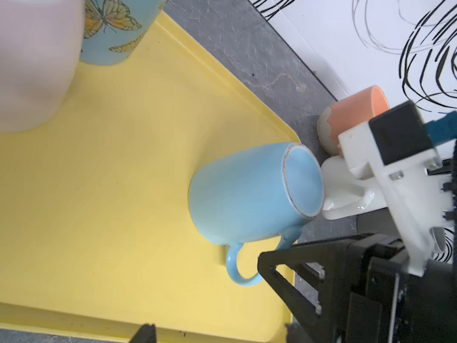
Suppose the yellow plastic tray at <11, 230> gets bumped leftward in the photo. Does that move it toward the centre?
Answer:
No
Swiping the butterfly-printed mug at <112, 15> toward the gripper: left or right, from the camera's view?
Answer:
Right
If the gripper closed right now aiming at the butterfly-printed mug at <112, 15>, on which side of the butterfly-printed mug at <112, 15>, from the camera's view, would the gripper close, left or right?
Answer:
Right
Does dragging the yellow plastic tray at <11, 230> leftward take it away from the middle of the image?
Answer:
Yes
